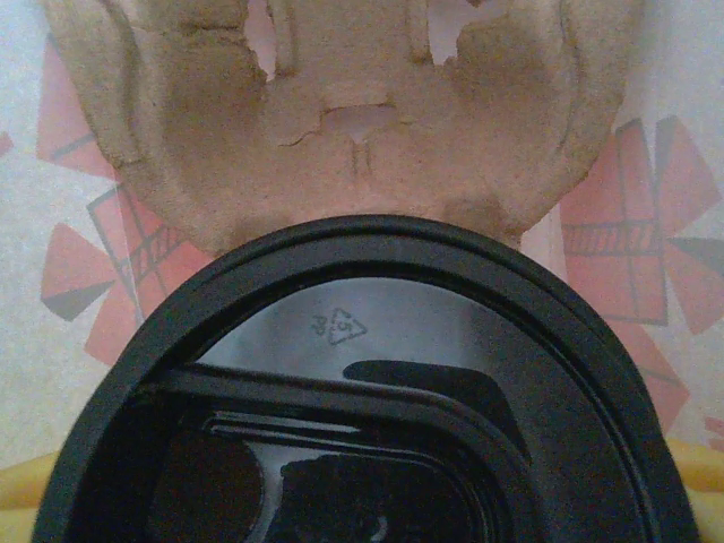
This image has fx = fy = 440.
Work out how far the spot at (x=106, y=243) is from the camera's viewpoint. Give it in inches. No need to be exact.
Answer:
About 7 in.
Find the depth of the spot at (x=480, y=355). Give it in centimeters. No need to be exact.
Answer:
7 cm or so.
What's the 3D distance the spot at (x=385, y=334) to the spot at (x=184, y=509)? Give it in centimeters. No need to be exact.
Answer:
Estimated: 4 cm.
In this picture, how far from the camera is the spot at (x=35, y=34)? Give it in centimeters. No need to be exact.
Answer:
Looks like 15 cm.
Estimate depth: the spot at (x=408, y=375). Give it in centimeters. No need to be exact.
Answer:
Maybe 7 cm.
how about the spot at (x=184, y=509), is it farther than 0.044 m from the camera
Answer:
yes
